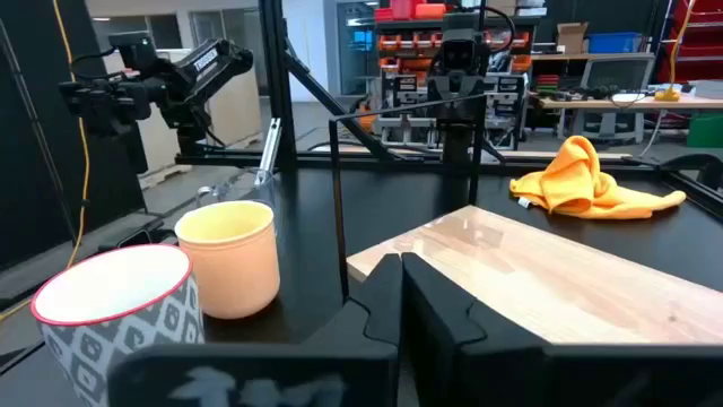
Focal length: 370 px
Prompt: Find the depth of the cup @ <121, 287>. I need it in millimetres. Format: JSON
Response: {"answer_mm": 236}

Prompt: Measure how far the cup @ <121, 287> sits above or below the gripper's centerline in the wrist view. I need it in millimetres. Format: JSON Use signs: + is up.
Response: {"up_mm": -78}

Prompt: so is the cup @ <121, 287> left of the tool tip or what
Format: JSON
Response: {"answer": true}

